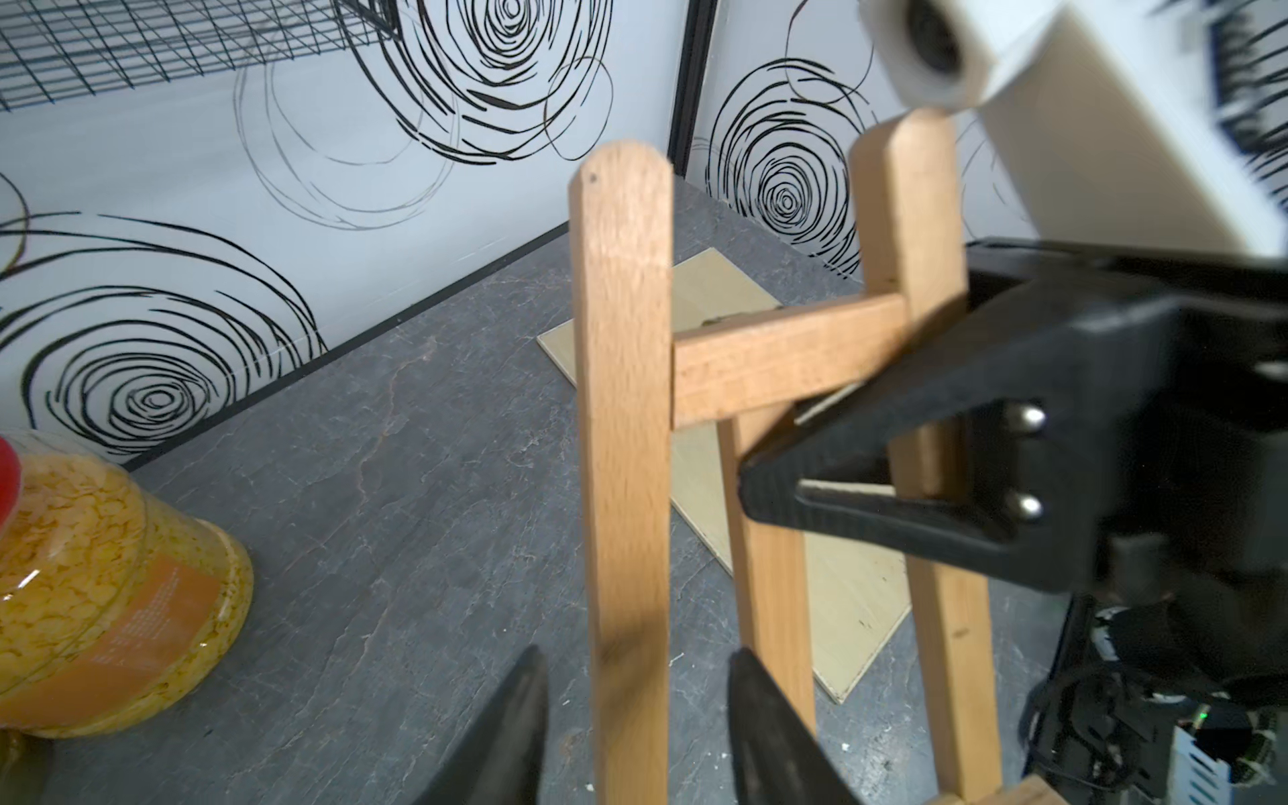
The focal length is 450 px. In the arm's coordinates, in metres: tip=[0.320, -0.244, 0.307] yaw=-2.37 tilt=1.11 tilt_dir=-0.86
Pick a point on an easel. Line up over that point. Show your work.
Easel: pixel (731, 373)
Where the gripper would land: (631, 675)
Error right in the image ≈ 0.017 m
Error up in the image ≈ 0.049 m
Image right, in the arm's axes = (cos(yaw), sin(yaw)) = (cos(-2.37), sin(-2.37)) = (-0.717, -0.697)
Image up, in the arm's axes = (-sin(yaw), cos(yaw)) = (0.697, -0.717)
Move = error right * image right + error up * image up = 0.017 * (-0.717, -0.697) + 0.049 * (0.697, -0.717) = (0.022, -0.047) m
New position = tip + move = (0.320, -0.244) + (0.022, -0.047) = (0.342, -0.291) m
Distance to move = sqrt(0.022^2 + (-0.047)^2) = 0.052 m
Lined up before moving (within 0.02 m)? 0.052 >= 0.02, so no
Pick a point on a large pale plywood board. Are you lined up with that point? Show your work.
Large pale plywood board: pixel (874, 608)
Where the gripper would land: (631, 675)
Error right in the image ≈ 0.246 m
Error up in the image ≈ 0.086 m
Image right, in the arm's axes = (cos(yaw), sin(yaw)) = (cos(-2.37), sin(-2.37)) = (-0.717, -0.697)
Image up, in the arm's axes = (-sin(yaw), cos(yaw)) = (0.697, -0.717)
Move = error right * image right + error up * image up = 0.246 * (-0.717, -0.697) + 0.086 * (0.697, -0.717) = (-0.116, -0.233) m
New position = tip + move = (0.320, -0.244) + (-0.116, -0.233) = (0.204, -0.477) m
Distance to move = sqrt((-0.116)^2 + (-0.233)^2) = 0.260 m
Lined up (within 0.02 m)? 0.260 >= 0.02, so no
